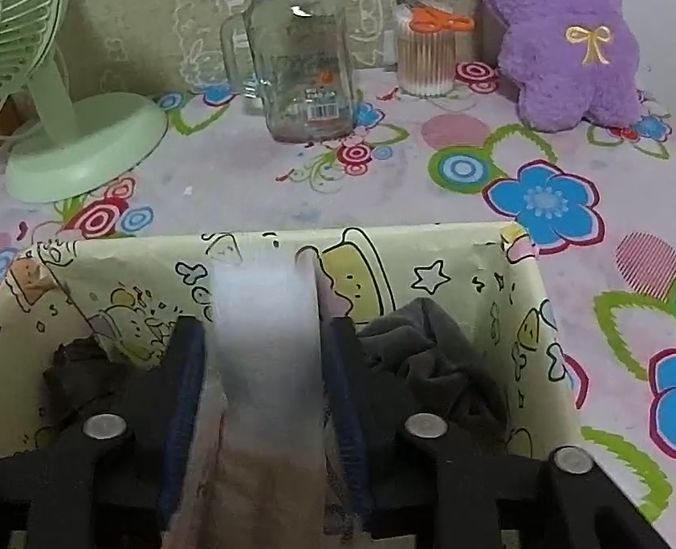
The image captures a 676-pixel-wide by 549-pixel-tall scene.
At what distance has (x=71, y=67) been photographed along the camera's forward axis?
0.47 meters

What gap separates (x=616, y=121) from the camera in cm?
35.9

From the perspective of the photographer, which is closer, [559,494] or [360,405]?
[559,494]

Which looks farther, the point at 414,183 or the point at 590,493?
the point at 414,183

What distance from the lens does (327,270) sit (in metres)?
0.17

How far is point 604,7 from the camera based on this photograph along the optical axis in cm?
32.4

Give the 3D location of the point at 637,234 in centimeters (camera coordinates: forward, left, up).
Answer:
(28.4, -19.9, 1.9)

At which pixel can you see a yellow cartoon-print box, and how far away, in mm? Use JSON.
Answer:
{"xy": [426, 243], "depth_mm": 165}

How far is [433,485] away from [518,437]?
80 mm

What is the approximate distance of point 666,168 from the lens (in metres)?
0.33

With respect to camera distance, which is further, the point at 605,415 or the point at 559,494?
the point at 605,415

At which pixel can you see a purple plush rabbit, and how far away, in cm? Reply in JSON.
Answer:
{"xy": [568, 19], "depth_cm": 32.7}

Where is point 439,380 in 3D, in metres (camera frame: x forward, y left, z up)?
(0.145, -0.031, -0.032)

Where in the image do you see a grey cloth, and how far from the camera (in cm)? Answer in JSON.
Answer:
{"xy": [426, 356], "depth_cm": 15.3}

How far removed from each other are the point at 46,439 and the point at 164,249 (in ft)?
0.32

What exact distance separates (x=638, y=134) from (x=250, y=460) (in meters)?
0.41

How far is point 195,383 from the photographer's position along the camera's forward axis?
0.301 ft

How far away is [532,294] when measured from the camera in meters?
0.14

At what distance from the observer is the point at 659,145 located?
1.139 ft

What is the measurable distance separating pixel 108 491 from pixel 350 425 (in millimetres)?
41
